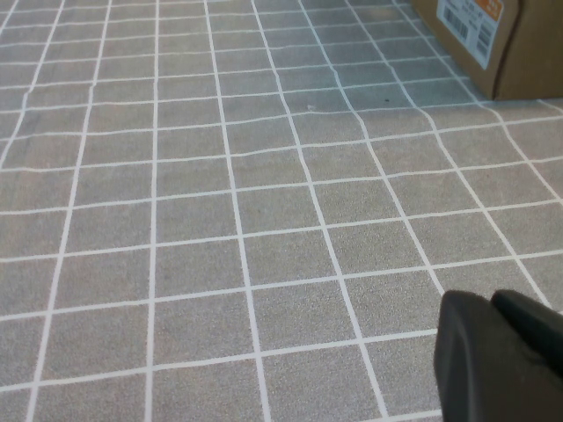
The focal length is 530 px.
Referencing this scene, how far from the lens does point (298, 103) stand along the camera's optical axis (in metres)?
0.402

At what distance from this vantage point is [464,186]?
333 millimetres

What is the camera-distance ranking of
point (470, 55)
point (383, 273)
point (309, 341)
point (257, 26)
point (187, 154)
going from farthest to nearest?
1. point (257, 26)
2. point (470, 55)
3. point (187, 154)
4. point (383, 273)
5. point (309, 341)

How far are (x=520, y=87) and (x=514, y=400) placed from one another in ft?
1.239

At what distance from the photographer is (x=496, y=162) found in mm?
352

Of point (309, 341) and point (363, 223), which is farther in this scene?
point (363, 223)

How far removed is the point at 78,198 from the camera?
32.3 cm

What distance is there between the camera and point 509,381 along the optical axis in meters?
0.073

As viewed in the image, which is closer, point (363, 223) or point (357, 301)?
point (357, 301)

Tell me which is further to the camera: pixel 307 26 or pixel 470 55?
pixel 307 26

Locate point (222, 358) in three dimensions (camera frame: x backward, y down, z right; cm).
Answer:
(-24.4, 6.2, -2.6)

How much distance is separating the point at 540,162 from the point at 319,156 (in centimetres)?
14.4

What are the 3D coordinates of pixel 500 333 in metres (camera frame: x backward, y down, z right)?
(-0.089, 0.018, 0.037)

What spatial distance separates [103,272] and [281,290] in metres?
0.094

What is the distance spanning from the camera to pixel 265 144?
364 mm

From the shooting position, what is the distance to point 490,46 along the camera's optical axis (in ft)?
1.268

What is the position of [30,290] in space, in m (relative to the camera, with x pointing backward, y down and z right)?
(-0.272, 0.034, -0.125)

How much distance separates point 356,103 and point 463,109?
0.078m

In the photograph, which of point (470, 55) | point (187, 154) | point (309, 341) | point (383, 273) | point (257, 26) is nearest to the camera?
point (309, 341)

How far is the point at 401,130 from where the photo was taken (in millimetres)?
377

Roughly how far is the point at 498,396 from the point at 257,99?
358 mm

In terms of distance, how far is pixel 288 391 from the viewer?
232 mm

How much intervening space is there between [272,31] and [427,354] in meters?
0.348
